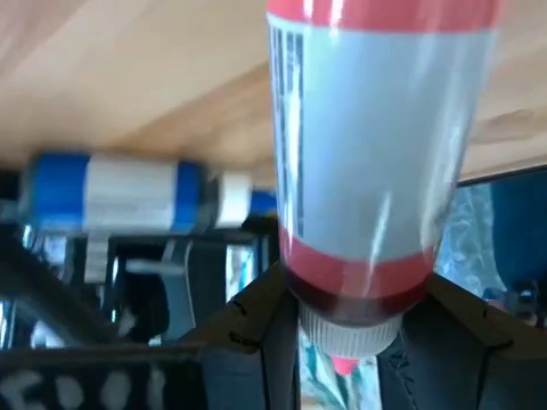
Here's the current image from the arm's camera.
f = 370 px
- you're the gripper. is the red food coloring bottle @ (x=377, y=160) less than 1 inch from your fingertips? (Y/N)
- N
